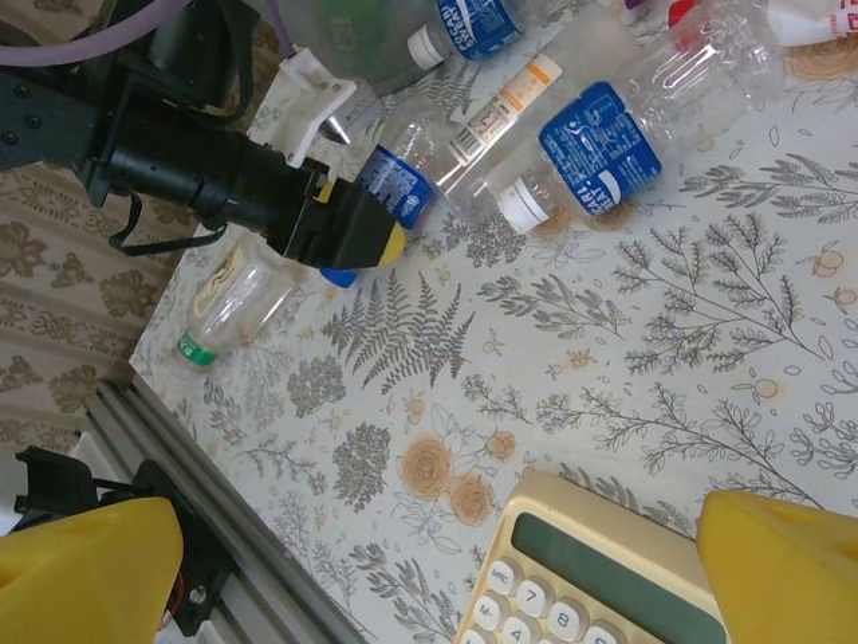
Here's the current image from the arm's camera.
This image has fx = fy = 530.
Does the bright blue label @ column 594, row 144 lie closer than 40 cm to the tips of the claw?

Yes

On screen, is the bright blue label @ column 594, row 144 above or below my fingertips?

The bright blue label @ column 594, row 144 appears above the fingertips in the image.

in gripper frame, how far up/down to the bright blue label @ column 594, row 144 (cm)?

The up/down move of the end effector in its own frame that lines it up with the bright blue label @ column 594, row 144 is 3.9 cm up.

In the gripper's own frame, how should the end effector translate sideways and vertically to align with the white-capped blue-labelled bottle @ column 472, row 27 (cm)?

To line the gripper up with the white-capped blue-labelled bottle @ column 472, row 27 in its own frame, it should move 3.3 cm to the right and 10.8 cm up.

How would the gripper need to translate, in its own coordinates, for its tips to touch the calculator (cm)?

Approximately 7.0 cm to the right, 14.2 cm down and 10.6 cm forward.

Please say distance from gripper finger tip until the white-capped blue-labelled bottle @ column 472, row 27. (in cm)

Looks like 41.0 cm.

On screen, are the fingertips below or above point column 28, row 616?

The fingertips appear above point column 28, row 616 in the image.

